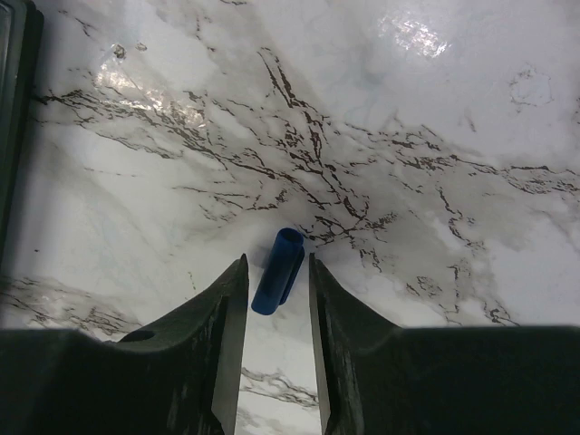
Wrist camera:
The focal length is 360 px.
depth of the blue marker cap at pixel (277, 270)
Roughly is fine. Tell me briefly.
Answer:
Roughly 0.15 m from the viewpoint.
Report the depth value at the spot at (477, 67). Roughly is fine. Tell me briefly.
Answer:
0.11 m.
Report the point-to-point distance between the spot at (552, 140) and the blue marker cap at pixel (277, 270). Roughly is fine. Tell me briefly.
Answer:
They're about 0.11 m apart.
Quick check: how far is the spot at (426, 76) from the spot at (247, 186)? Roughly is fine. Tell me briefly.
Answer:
My estimate is 0.07 m.
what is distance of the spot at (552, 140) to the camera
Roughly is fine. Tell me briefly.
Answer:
About 0.12 m.
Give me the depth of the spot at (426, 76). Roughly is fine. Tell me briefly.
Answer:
Depth: 0.11 m.
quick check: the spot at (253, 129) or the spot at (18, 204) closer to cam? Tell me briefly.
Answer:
Closer: the spot at (253, 129)
